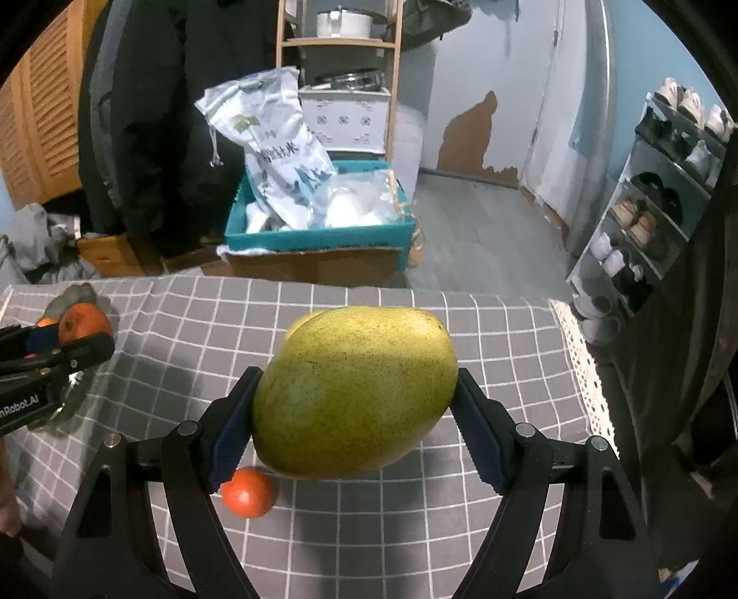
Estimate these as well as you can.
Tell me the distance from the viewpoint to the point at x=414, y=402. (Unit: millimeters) I'd estimate 85 mm.
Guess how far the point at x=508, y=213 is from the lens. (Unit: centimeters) The point at x=508, y=213 sits about 130.6 cm away.
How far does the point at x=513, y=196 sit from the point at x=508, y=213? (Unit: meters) Roughly 0.250 m in a straight line.
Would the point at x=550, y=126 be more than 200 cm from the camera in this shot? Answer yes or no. no
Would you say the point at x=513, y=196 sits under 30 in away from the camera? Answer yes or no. no
